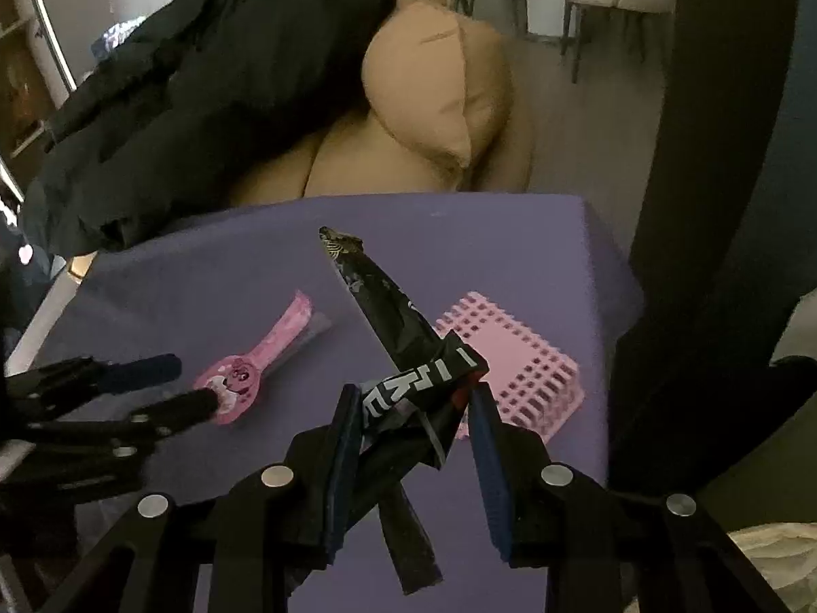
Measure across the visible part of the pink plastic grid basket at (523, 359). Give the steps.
Physical span ≈ 8.2 cm
Edges: (450, 308), (568, 418)
Span in the image = √((568 − 450)² + (418 − 308)²) = 161 px
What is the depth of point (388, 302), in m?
0.147
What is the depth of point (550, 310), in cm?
24.5
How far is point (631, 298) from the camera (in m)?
0.374
